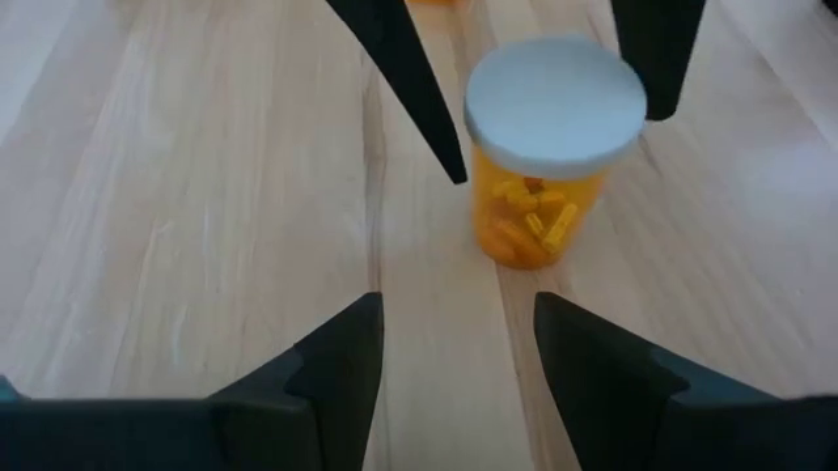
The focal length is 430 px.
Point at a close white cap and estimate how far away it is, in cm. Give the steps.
Pixel: (554, 90)
Opposite edges: (465, 107), (646, 107)
Apparent size = 646 − 465 = 181 px
True size ≈ 4.4 cm
Distance = focal length × true size / apparent size = 430 × 4.4 / 181 = 10.5 cm
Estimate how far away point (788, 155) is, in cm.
16.9
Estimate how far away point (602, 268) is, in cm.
15.3
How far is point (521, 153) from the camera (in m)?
0.098
